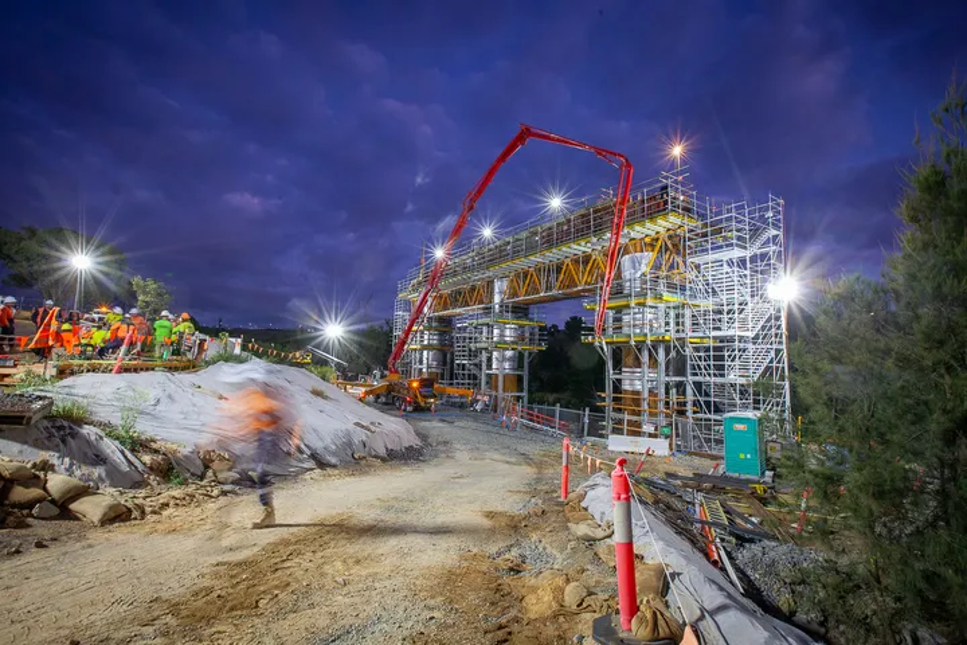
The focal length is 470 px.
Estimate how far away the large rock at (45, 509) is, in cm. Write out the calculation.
Endpoints: (30, 512), (60, 510)
Physical span ≈ 34.9 cm
Span in the image = √((60 - 30)² + (512 - 510)²) = 30 px
Depth = focal length × physical span / span in the image = 470 × 34.9 / 30 = 546.8 cm
